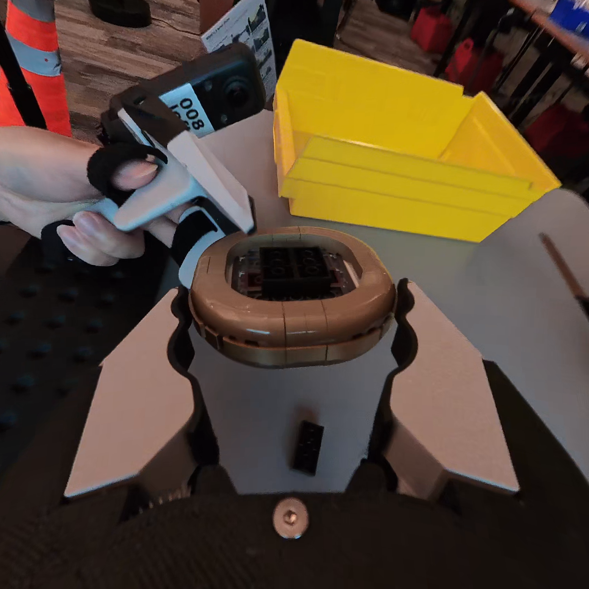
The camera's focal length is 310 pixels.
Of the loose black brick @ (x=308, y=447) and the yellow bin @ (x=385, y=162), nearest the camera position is the loose black brick.
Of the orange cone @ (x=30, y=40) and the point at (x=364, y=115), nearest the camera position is the point at (x=364, y=115).
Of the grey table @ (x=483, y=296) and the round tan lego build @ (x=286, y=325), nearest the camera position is the round tan lego build.
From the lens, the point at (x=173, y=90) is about 21.9 cm away.
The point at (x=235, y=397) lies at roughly 22.4 cm from the camera.
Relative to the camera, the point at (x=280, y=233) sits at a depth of 17.5 cm.
